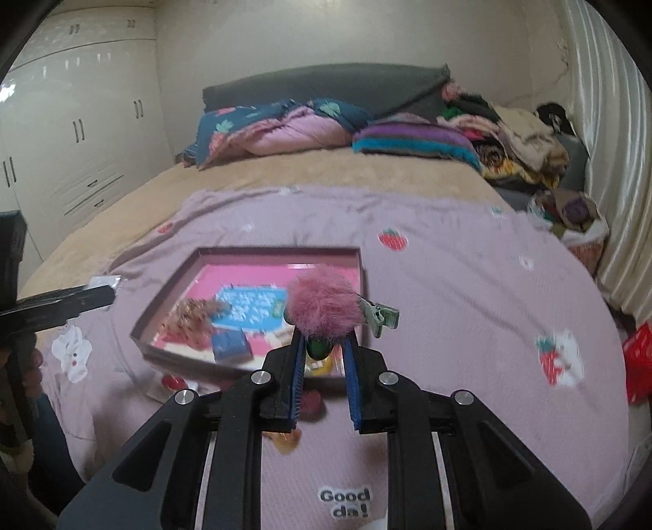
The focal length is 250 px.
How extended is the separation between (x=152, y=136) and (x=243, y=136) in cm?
186.7

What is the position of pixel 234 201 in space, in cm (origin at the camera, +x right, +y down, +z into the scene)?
(-25.8, -19.0, 66.7)

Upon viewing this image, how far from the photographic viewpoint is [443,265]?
38.5 cm

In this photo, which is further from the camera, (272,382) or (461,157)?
(461,157)

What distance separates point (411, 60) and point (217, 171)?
179.8cm

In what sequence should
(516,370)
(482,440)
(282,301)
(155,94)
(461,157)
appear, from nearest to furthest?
(482,440) < (516,370) < (282,301) < (461,157) < (155,94)

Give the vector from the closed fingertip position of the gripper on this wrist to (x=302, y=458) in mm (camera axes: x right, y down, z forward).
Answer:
(-22, 143, 57)

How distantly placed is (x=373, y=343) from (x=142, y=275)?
470 mm

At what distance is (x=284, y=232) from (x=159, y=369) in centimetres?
35.1

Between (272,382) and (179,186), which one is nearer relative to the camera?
(272,382)

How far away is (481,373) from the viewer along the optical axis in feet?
0.745

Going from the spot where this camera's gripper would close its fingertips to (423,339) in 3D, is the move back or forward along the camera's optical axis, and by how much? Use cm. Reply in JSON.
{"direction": "forward", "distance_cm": 14.9}

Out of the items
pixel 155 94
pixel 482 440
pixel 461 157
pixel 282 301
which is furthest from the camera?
pixel 155 94

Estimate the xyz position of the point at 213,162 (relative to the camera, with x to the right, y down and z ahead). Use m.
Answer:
(-0.643, -0.612, 1.260)

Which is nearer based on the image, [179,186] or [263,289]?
[263,289]

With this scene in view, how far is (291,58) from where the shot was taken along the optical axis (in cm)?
162.0

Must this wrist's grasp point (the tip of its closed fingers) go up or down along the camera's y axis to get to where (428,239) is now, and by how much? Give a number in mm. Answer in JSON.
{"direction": "up", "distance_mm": 91}

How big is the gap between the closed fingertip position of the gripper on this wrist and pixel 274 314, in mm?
219

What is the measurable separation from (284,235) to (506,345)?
0.437 meters

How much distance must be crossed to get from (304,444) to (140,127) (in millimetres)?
2998

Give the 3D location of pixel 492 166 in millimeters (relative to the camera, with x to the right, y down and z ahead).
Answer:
(1028, -620, 1184)

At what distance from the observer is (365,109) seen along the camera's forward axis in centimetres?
164.2

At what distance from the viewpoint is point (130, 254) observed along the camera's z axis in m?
0.462

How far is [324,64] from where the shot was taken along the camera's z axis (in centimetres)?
160.9

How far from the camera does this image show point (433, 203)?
0.592 meters

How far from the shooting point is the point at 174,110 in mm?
2005

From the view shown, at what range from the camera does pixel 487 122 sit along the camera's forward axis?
1.133m
